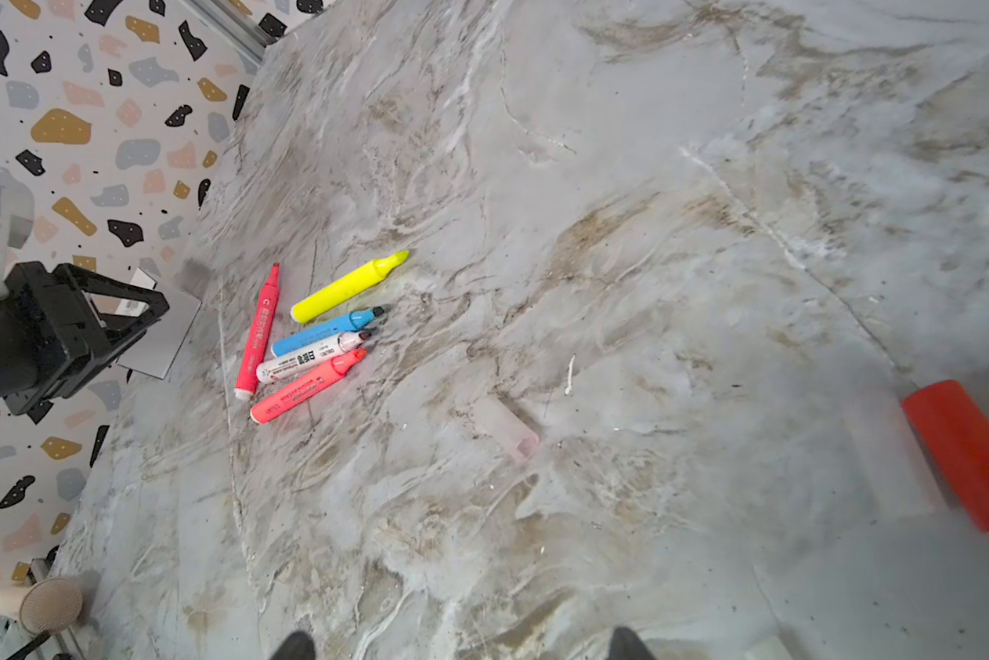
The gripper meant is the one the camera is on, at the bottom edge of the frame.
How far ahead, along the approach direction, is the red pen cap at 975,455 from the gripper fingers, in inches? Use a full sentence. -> Moving straight along its axis, the tool tip reaches the level of the red pen cap at 975,455 after 2.3 in.
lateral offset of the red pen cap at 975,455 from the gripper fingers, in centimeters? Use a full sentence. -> The sideways correction needed to align the end effector with the red pen cap at 975,455 is 14.3 cm to the right.
